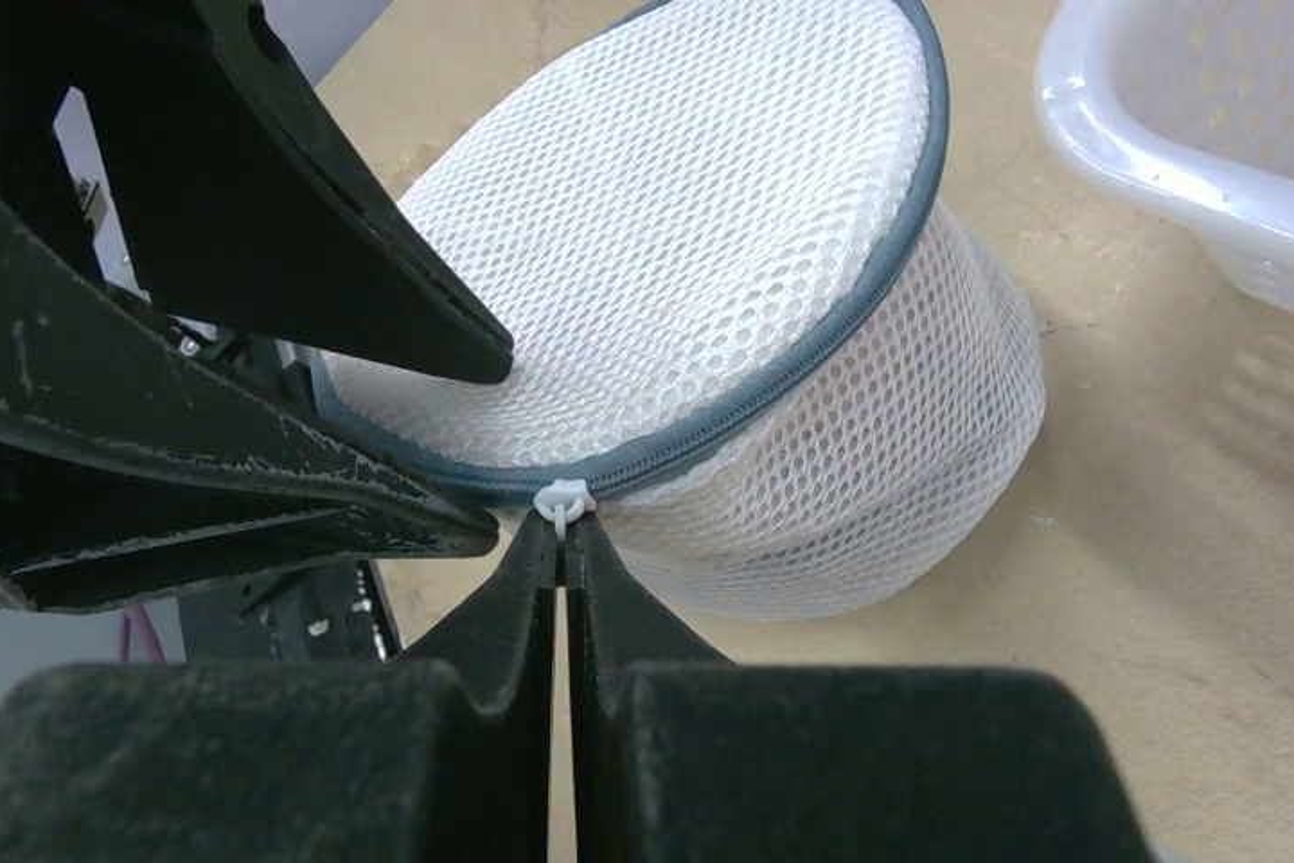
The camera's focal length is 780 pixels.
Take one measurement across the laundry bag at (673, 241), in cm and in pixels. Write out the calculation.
True size ≈ 16.8 cm
Edge pixels: (469, 131), (1034, 435)
Apparent size = √((1034 − 469)² + (435 − 131)²) = 642 px
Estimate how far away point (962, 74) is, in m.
0.287
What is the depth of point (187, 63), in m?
0.107
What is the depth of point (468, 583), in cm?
34.3
